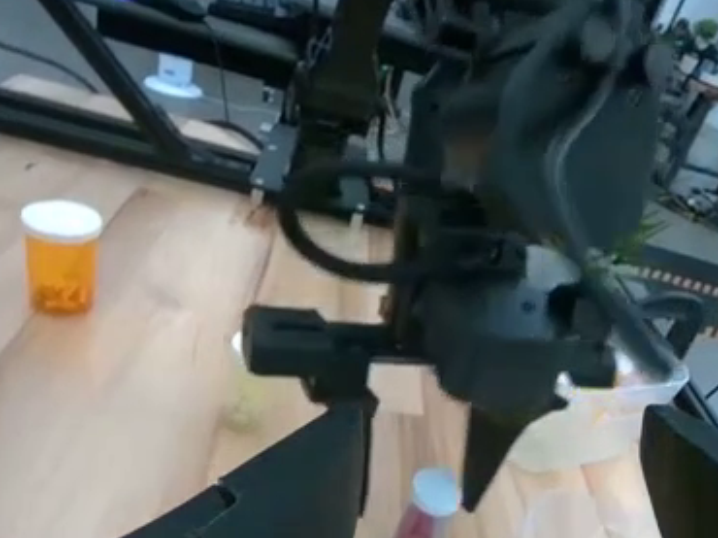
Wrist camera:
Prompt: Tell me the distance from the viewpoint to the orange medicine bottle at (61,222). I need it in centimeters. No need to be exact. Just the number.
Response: 39

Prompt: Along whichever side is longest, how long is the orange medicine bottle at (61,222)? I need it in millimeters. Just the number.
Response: 74

